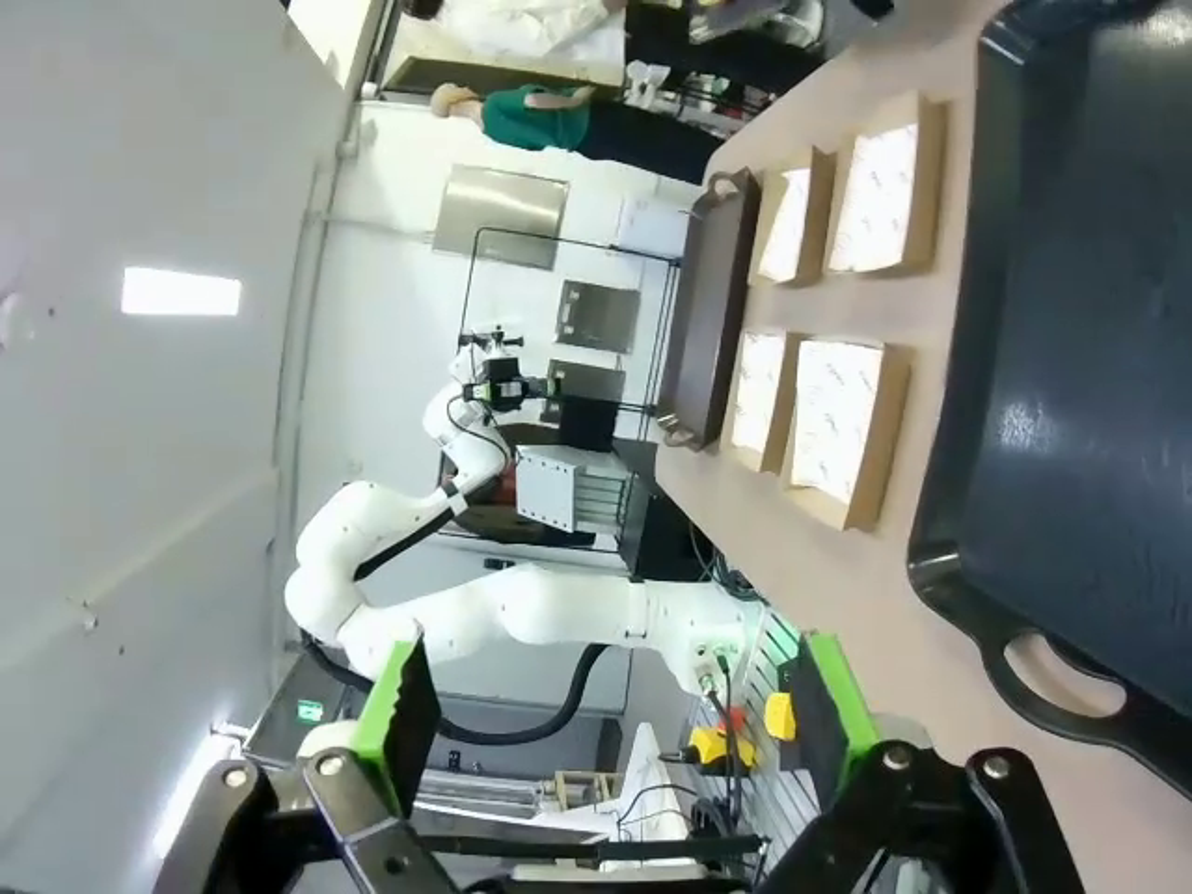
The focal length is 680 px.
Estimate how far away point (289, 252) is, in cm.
385.0
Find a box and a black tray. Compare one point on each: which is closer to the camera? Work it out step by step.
Box: pixel (850, 386), depth ≈ 51.4 cm
Black tray: pixel (1053, 526), depth ≈ 29.7 cm
Comparison: 29.7 < 51.4
Closer to the camera: black tray
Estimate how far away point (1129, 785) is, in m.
0.213
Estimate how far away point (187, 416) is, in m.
2.856
